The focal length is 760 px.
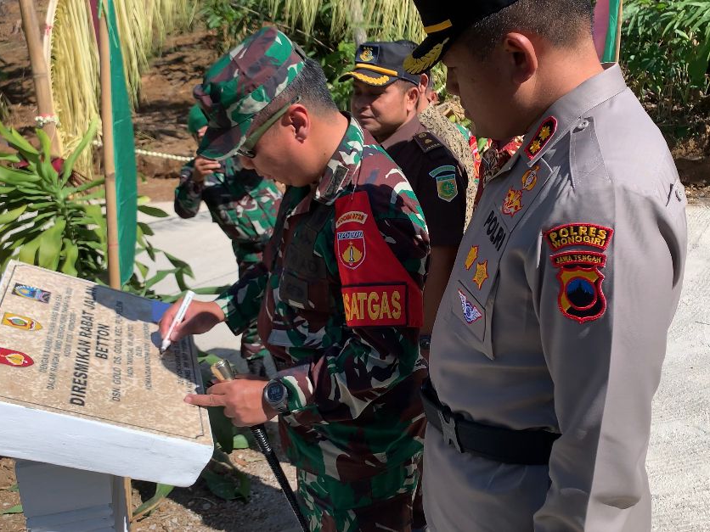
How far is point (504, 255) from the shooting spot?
115 centimetres

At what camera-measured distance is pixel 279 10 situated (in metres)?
8.40

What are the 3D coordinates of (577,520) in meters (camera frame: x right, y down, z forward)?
(0.32, 0.37, 1.09)

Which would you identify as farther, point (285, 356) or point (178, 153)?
point (178, 153)

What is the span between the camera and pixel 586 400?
1057 millimetres

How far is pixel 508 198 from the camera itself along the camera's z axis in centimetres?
121

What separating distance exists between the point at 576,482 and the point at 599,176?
436mm

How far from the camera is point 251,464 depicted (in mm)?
3368

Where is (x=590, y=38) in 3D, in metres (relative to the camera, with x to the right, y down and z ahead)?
(0.37, -0.36, 1.20)

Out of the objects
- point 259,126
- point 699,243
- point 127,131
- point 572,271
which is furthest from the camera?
point 699,243

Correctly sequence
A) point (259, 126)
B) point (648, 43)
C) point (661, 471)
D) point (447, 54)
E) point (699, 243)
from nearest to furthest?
point (447, 54)
point (259, 126)
point (661, 471)
point (699, 243)
point (648, 43)

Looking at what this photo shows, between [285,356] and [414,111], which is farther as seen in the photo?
[414,111]

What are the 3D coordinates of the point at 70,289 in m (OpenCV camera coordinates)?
(-0.70, 0.06, 1.88)

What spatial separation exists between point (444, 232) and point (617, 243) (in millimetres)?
1657

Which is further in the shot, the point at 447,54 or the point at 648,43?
the point at 648,43

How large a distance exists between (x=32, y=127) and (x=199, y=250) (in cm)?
495

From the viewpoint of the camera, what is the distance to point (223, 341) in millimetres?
4566

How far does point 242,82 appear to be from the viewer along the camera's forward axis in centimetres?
167

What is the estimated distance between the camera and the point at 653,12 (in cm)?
685

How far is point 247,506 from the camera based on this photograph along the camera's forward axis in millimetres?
3108

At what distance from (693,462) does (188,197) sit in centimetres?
255

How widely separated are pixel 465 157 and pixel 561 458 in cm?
217

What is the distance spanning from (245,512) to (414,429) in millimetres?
1332
